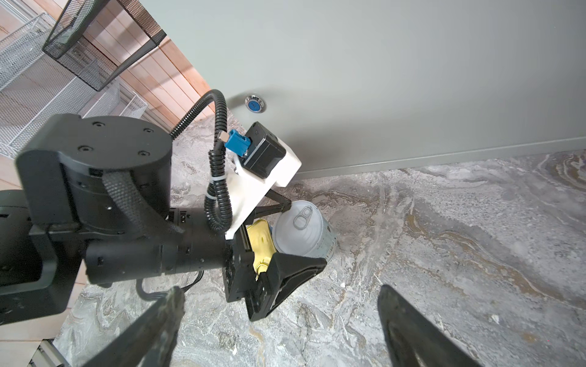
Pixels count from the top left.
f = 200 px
[request] Along the line the hand is pointing, how far ahead of the fingertips does the plain white lid at (294, 241) lie?
A: 5.3 cm B: 14.3 cm C: 8.7 cm D: 23.5 cm
[reply] B: 14.3 cm
[request] Which way should the end effector shift to line up with the plain white lid at (294, 241), left or right?
A: left B: right
[reply] B: right
